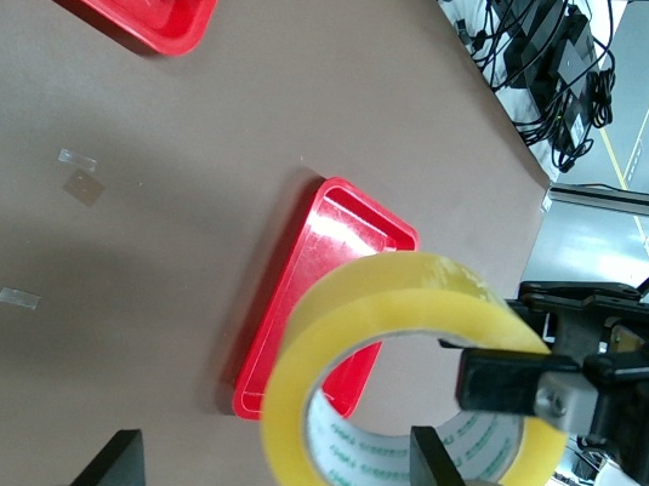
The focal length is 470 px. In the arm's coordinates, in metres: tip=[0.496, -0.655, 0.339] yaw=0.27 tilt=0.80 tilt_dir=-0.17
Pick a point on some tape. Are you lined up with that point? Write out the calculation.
Tape: pixel (343, 473)
Going straight down, the gripper lands at: (19, 224)
Error right in the picture ~ 0.058 m
Error up in the picture ~ -0.077 m
Picture right, in the arm's axes = (cos(yaw), sin(yaw)) = (cos(0.27), sin(0.27)) = (0.964, 0.267)
Picture up, in the arm's axes = (-sin(yaw), cos(yaw)) = (-0.267, 0.964)
Move = error right * picture right + error up * picture up = 0.058 * (0.964, 0.267) + (-0.077) * (-0.267, 0.964) = (0.076, -0.059) m
New position = tip + move = (0.496, -0.655) + (0.076, -0.059) = (0.572, -0.714) m
Distance to move = sqrt(0.076**2 + (-0.059)**2) = 0.096 m
Lined up (within 0.02 m)? 0.096 >= 0.02, so no
